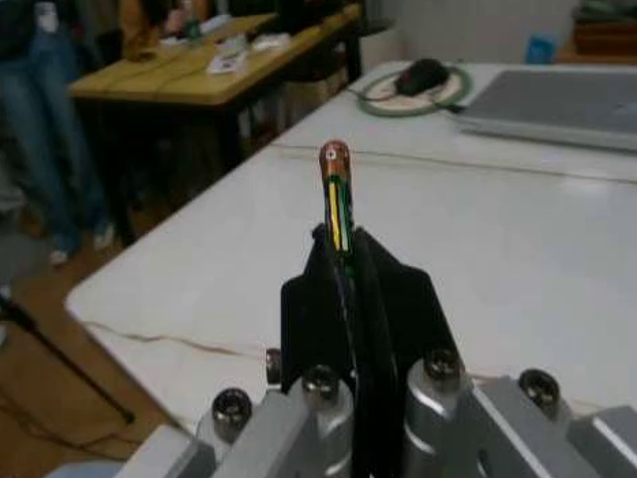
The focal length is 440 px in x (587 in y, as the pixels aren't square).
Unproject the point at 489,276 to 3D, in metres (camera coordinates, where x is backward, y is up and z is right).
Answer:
(-0.459, -0.029, 0.173)

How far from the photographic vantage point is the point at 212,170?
2388 millimetres

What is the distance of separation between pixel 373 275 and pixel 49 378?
6.462 feet

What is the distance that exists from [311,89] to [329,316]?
226.5 centimetres

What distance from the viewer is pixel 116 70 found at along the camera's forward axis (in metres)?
1.817

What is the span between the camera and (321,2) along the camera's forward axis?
66.89 inches

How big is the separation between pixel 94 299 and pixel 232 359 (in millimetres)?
243

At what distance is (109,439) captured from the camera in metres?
1.435

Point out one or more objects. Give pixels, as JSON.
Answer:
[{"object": "thin stick", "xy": [336, 194]}]

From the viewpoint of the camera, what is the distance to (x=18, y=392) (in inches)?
65.81

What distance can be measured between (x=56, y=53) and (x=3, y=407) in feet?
3.962

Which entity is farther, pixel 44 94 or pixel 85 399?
pixel 44 94

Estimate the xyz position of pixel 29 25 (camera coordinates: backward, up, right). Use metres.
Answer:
(-1.951, 0.730, -1.321)

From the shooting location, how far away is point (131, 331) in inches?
20.15

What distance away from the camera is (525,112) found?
0.661 m

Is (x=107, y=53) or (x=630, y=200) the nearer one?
(x=630, y=200)

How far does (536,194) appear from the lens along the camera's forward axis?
1.787ft

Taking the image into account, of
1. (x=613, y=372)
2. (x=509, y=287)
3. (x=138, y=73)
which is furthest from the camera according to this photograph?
(x=138, y=73)
